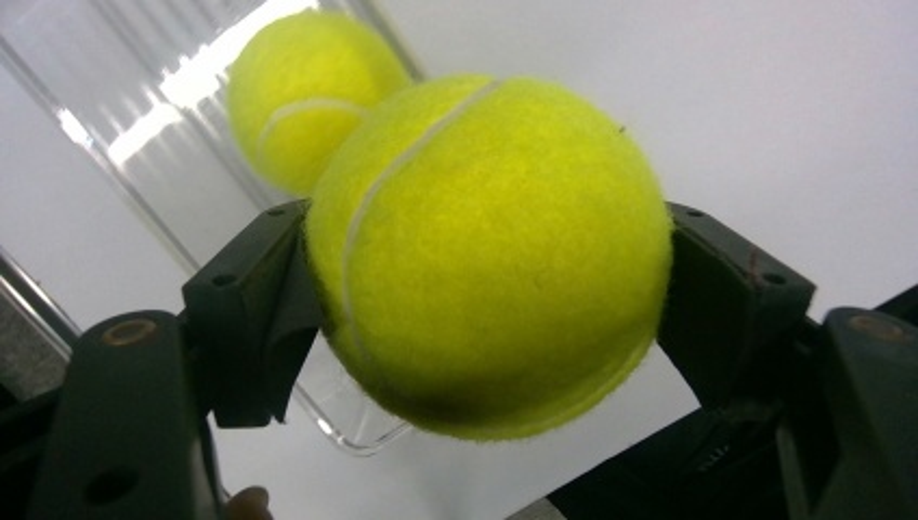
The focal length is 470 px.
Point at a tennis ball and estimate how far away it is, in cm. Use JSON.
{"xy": [488, 254], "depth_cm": 7.6}
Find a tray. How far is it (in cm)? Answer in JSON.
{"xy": [130, 163], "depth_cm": 21.2}
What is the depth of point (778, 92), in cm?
21.0
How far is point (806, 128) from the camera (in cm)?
21.4
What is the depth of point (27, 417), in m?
0.065
